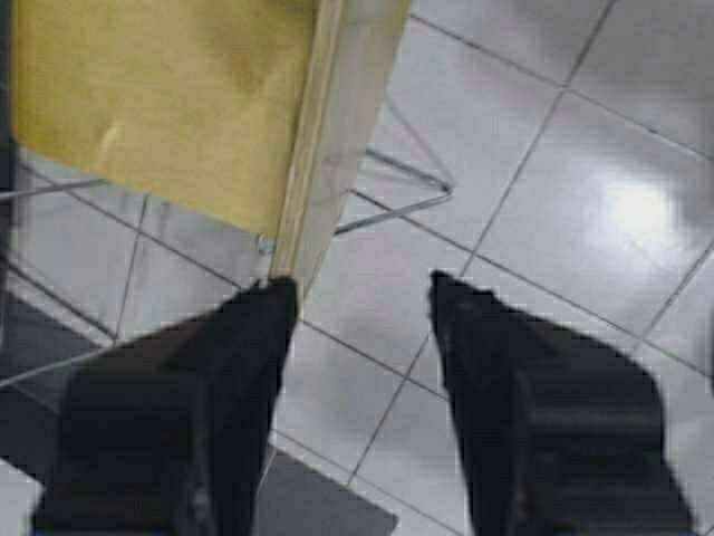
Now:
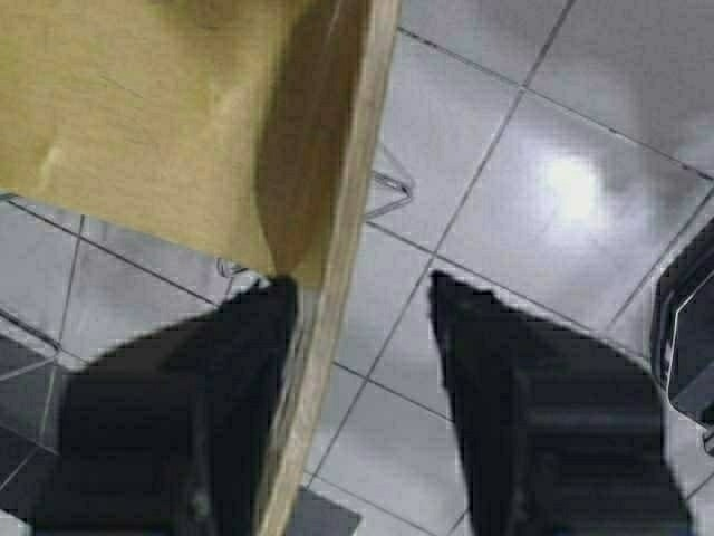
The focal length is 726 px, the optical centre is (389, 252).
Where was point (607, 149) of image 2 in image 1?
[649, 150]
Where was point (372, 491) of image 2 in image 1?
[409, 494]
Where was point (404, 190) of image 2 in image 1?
[445, 189]
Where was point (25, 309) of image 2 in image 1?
[87, 300]
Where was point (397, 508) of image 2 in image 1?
[434, 512]
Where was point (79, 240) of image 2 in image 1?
[139, 235]
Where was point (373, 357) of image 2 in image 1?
[412, 357]
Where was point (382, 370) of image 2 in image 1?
[420, 369]
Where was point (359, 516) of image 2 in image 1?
[395, 516]
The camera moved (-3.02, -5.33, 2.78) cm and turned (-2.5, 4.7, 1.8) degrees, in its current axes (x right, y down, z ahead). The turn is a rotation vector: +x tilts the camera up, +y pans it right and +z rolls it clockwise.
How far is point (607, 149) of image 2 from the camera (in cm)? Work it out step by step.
Same point in image 1: (649, 150)
Lens distortion: small
With the camera's turn undone = (649, 150) rotated by (2.5, -4.7, -1.8) degrees = (581, 113)
Parallax in y = 113 - 149 = -36 px
Pixels from centre = 113 - 252 = -139 px
Depth = (focal length * move down - pixels from centre * move ahead) / parallax = (726 * (-5.33) - (-139) * 2.78) / (-36) = (-3869.58 - (-386.42)) / (-36) = -3483.16 / (-36) = 96.8 cm
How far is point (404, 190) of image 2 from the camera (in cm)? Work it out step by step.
Same point in image 1: (445, 189)
Lens distortion: small
With the camera's turn undone = (445, 189) rotated by (2.5, -4.7, -1.8) degrees = (383, 156)
Parallax in y = 156 - 190 = -34 px
Pixels from centre = 156 - 252 = -96 px
Depth = (focal length * move down - pixels from centre * move ahead) / parallax = (726 * (-5.33) - (-96) * 2.78) / (-34) = (-3869.58 - (-266.88)) / (-34) = -3602.7 / (-34) = 106.0 cm
